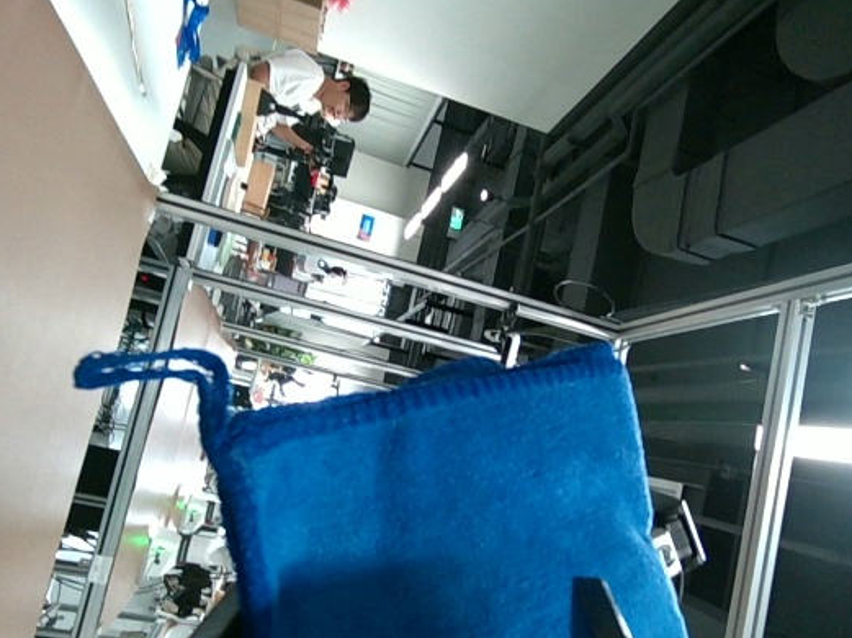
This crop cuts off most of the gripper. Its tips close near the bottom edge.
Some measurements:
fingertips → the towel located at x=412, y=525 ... 3.6 cm.
